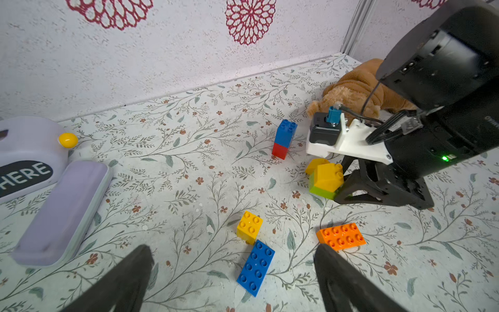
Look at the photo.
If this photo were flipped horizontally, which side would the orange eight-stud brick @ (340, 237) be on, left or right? Left
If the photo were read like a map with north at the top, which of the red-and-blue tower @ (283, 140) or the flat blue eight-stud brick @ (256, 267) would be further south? The flat blue eight-stud brick
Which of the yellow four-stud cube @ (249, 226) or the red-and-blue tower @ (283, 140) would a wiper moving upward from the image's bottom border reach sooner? The yellow four-stud cube
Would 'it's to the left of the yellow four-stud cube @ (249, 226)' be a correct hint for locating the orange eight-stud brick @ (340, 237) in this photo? No
